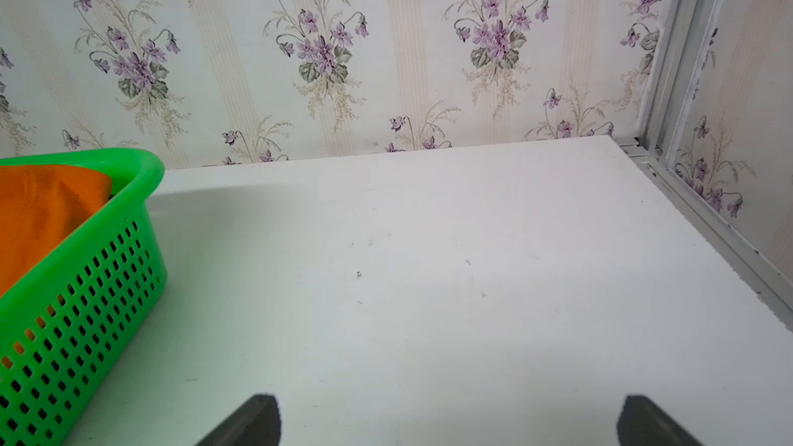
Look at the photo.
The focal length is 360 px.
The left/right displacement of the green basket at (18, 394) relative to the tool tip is 21 centimetres to the left.
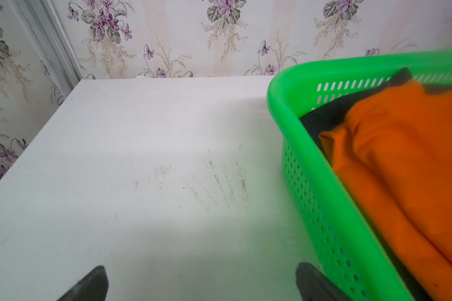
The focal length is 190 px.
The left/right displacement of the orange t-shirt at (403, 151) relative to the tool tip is 15 centimetres to the right.
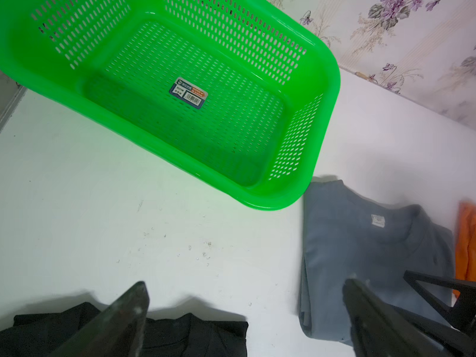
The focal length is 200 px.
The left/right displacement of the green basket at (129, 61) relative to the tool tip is 19 centimetres to the left.
